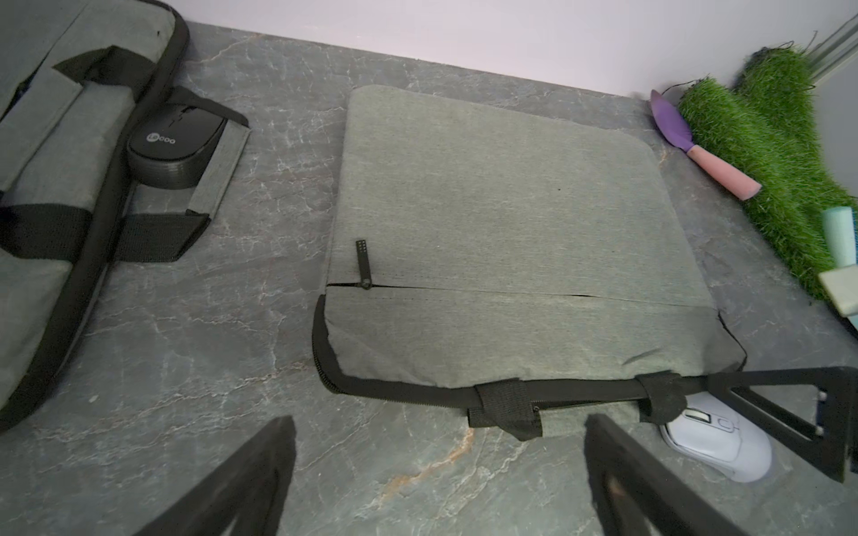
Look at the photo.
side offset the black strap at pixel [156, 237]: 224mm left
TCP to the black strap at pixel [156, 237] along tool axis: 164mm
